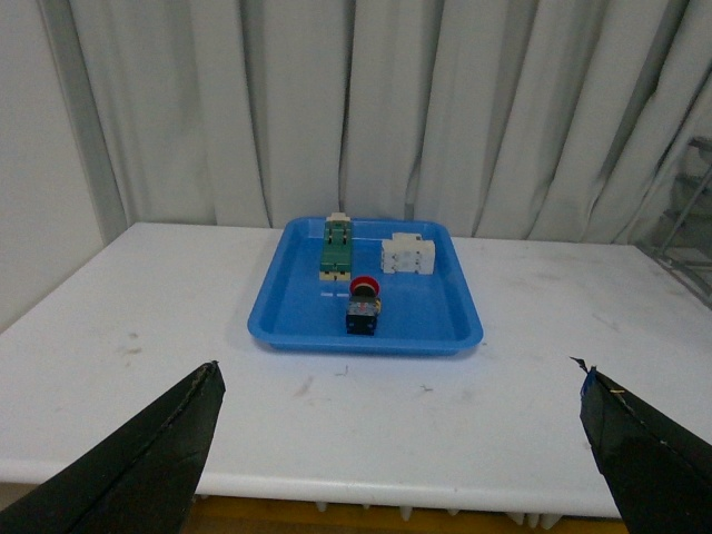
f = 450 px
Where in the image do you see a button, and how far from the camera (in millimetres)?
<362, 306>, 512 millimeters

Find the tray. Give the pixel, then the depth in millimetres.
<290, 323>, 536 millimeters

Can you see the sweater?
No

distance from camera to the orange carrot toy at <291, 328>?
Not in view

